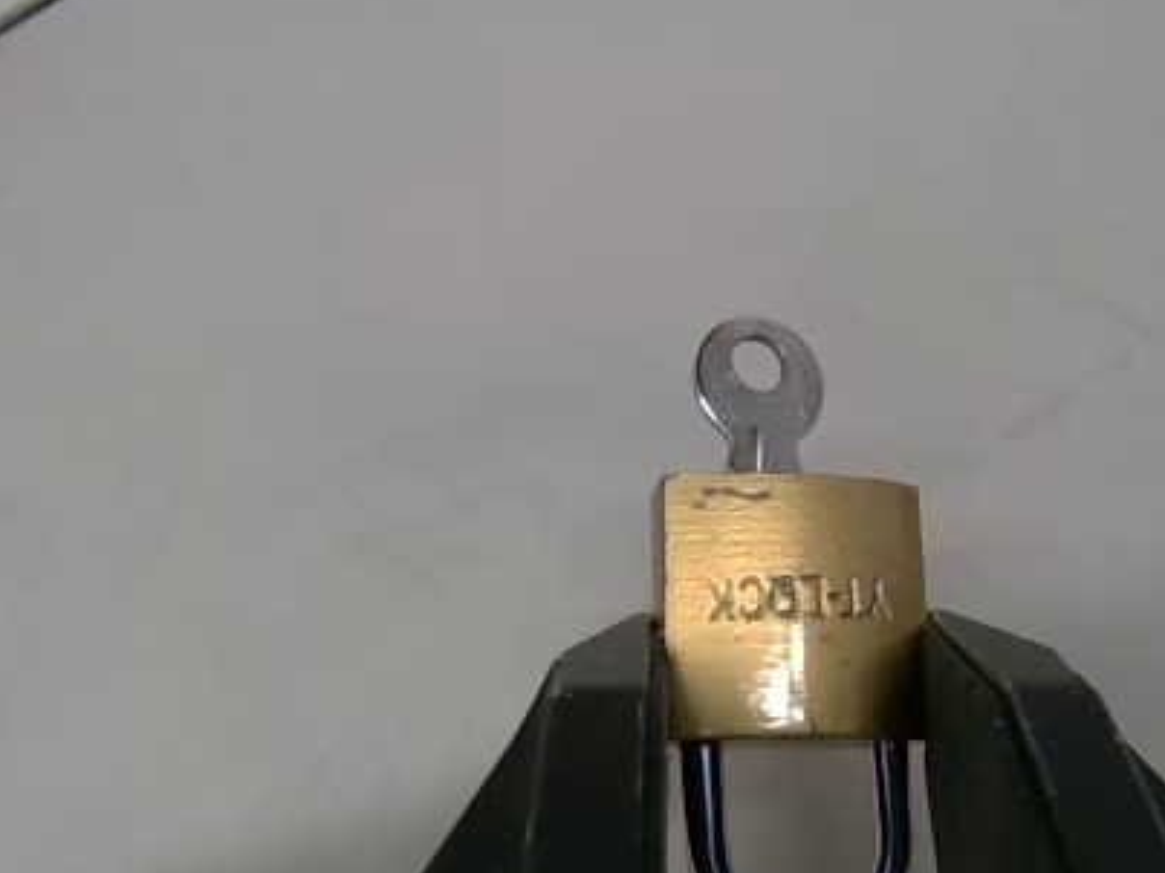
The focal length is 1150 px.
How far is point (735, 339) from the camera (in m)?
0.13
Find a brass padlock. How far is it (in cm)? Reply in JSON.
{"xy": [787, 570], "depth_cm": 10.1}
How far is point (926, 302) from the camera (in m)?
0.16
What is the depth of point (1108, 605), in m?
0.13
